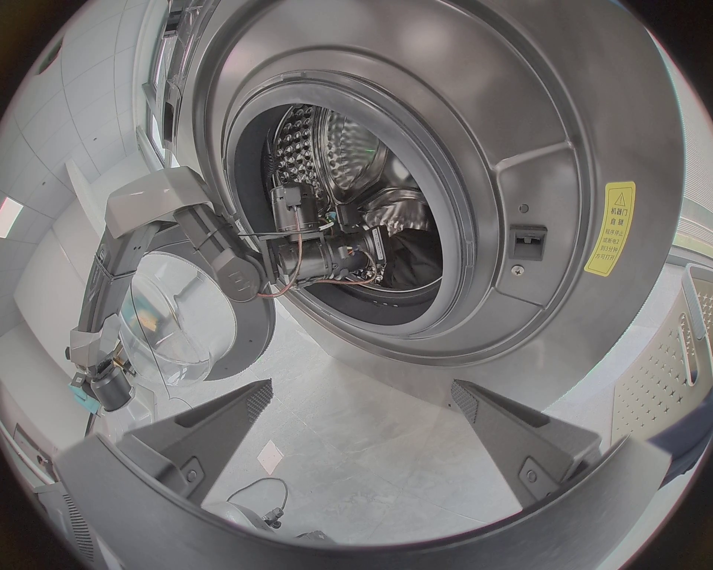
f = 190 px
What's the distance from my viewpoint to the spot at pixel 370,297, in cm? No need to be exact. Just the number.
34

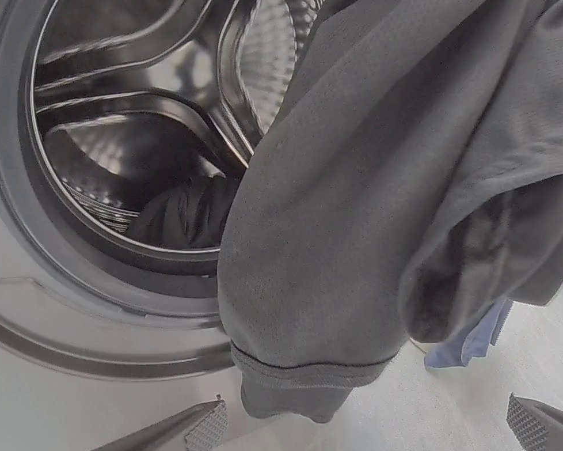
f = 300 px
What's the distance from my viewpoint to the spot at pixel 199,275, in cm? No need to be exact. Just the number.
28

